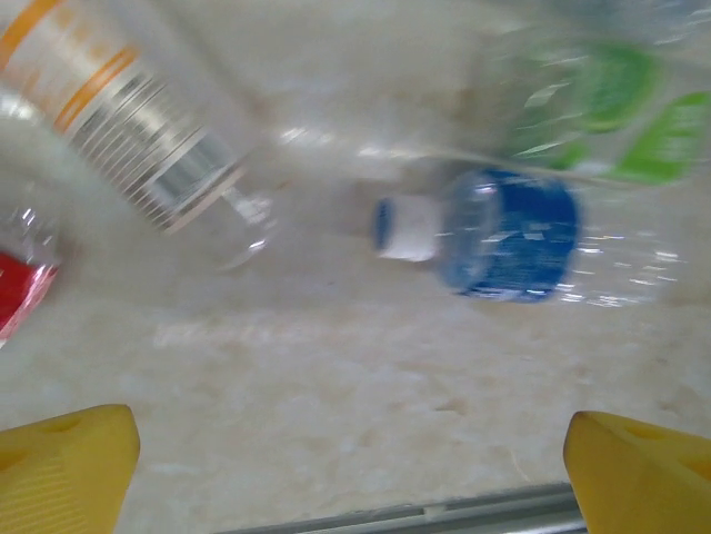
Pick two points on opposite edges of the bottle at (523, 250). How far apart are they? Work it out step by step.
True size ~ 5.9 cm
Edges: (515, 301), (536, 177)
Size in pixels = sqrt((536 - 515)**2 + (301 - 177)**2) = 126 px
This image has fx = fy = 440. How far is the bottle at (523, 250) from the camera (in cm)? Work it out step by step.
Depth = focal length * true size / size in pixels = 440 * 5.9 / 126 = 20.6 cm
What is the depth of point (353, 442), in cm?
28.5
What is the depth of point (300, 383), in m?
0.259
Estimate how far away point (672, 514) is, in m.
0.065
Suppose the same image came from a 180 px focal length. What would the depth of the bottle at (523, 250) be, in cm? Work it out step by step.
Depth = focal length * true size / size in pixels = 180 * 5.9 / 126 = 8.4 cm
